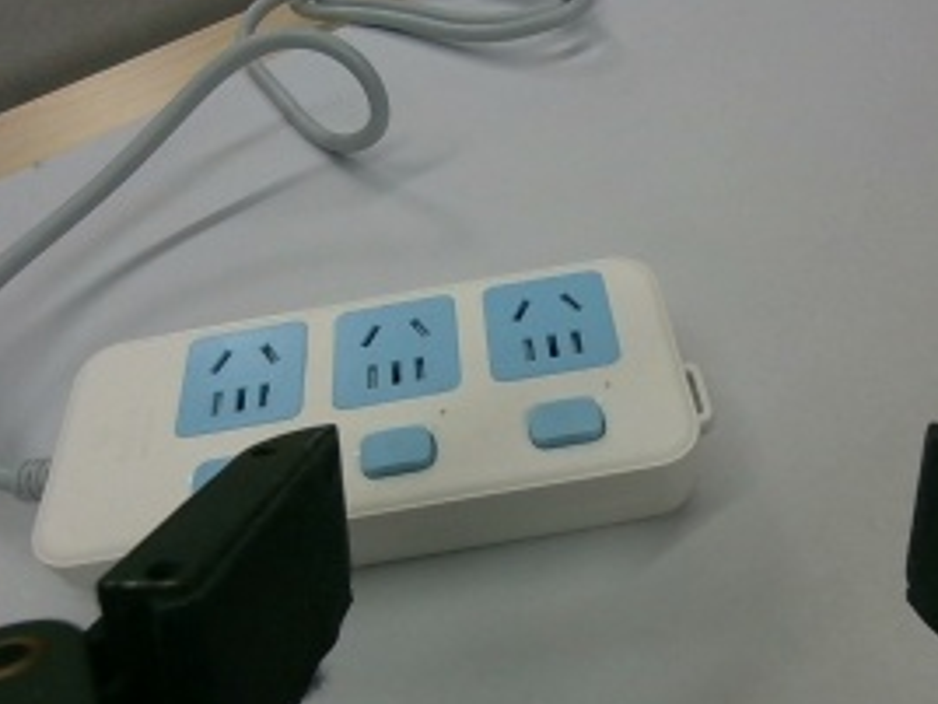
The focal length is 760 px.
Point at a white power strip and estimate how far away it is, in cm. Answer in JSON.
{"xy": [505, 387], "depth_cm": 19.7}
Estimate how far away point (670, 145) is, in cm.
29.5
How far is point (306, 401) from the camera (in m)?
0.200
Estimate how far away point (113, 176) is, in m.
0.266
